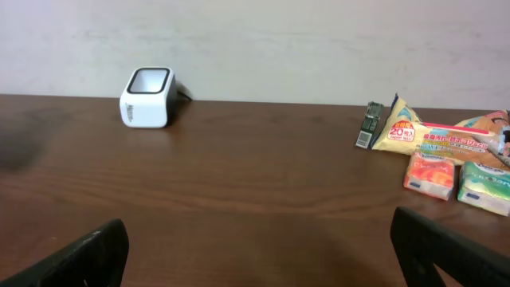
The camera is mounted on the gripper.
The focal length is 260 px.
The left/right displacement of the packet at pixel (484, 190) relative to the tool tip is 0.290m to the right.
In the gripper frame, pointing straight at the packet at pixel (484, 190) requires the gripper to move down.
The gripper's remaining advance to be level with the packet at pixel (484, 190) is 0.198m.
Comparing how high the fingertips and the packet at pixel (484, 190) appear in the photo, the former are lower.
